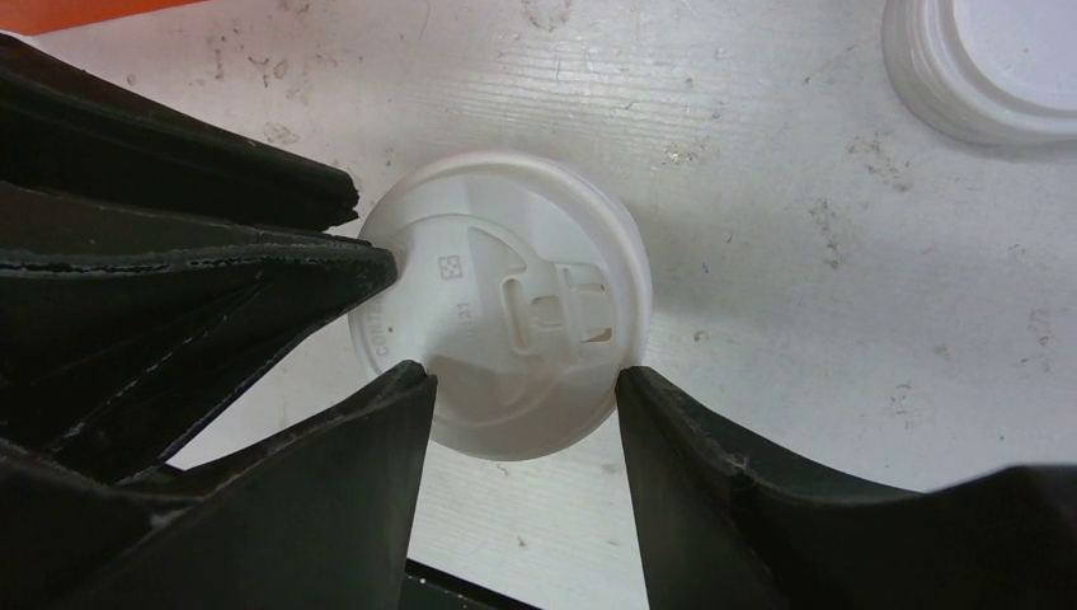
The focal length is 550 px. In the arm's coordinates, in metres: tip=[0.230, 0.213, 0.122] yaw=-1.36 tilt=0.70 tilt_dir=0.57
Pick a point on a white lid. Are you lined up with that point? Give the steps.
White lid: at (513, 308)
Going straight down, the gripper lands at: (523, 371)
Error right in the image: about -0.001 m
Error up in the image: about 0.018 m
Image right, in the arm's axes = (cos(yaw), sin(yaw)) = (cos(-1.36), sin(-1.36)) = (0.209, -0.978)
Image up, in the arm's axes = (-sin(yaw), cos(yaw)) = (0.978, 0.209)
Move = error right * image right + error up * image up = -0.001 * (0.209, -0.978) + 0.018 * (0.978, 0.209) = (0.017, 0.005) m
Goal = tip + move = (0.230, 0.213) + (0.017, 0.005) = (0.247, 0.218) m
Length of the move = sqrt(0.017^2 + 0.005^2) = 0.018 m
Lined up (within 0.02 m)? 0.018 < 0.02, so yes
